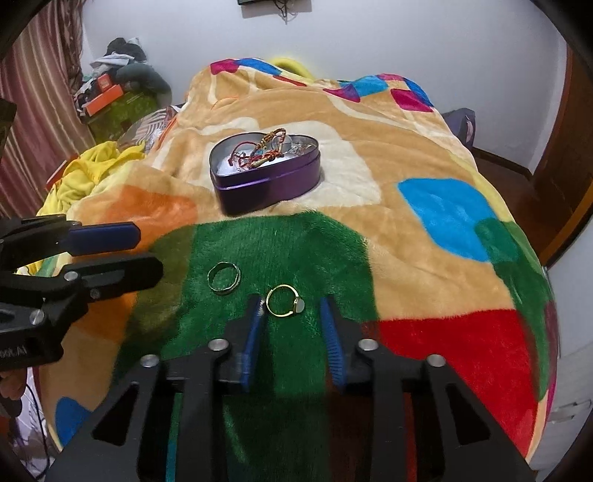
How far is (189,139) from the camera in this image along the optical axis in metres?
0.264

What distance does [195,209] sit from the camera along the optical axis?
0.185 m

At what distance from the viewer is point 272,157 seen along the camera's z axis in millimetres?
160

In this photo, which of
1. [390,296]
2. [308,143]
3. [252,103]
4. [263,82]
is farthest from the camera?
[263,82]

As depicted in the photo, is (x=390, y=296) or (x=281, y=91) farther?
(x=281, y=91)

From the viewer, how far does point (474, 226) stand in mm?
141

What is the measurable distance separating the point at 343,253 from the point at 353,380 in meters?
0.079

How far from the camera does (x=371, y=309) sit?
111mm

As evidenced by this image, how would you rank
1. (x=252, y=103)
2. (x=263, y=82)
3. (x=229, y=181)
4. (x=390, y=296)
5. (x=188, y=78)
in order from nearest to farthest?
(x=390, y=296) → (x=229, y=181) → (x=252, y=103) → (x=263, y=82) → (x=188, y=78)

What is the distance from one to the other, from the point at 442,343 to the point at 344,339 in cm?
5.8

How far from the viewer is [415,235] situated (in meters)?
0.140

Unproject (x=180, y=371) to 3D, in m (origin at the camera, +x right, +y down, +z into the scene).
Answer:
(-0.037, 0.043, 0.064)

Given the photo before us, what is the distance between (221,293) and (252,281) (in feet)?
0.067

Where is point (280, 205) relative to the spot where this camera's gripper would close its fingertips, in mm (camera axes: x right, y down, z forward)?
(-8, -67, 44)

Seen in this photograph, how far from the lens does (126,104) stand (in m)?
1.041

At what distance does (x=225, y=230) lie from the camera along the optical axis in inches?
6.46

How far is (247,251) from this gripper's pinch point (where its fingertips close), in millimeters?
47

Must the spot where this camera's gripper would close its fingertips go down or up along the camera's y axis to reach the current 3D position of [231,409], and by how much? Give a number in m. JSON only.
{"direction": "down", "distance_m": 0.040}

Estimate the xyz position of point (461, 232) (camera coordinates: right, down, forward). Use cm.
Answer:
(13.1, -1.0, 13.8)

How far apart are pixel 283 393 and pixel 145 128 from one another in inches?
48.16

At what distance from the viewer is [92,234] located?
0.330 ft

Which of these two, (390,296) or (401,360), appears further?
(390,296)

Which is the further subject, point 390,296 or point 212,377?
point 390,296

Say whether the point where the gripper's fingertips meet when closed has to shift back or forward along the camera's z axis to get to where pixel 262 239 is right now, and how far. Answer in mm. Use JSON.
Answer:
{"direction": "forward", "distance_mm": 24}

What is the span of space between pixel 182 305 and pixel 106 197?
14.4cm

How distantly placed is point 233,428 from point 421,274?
0.415 feet

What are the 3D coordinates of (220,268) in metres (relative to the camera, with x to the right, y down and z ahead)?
(-0.044, 0.015, 0.141)
